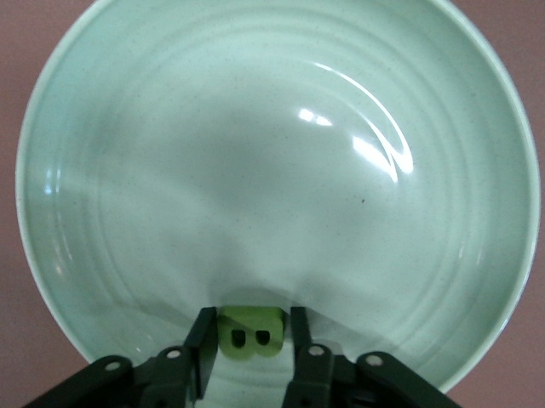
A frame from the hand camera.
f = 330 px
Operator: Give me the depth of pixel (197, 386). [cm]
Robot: ~12.2 centimetres.
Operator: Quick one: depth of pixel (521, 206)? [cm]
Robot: ~11.4 centimetres.
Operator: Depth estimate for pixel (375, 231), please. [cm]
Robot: ~14.1 centimetres.
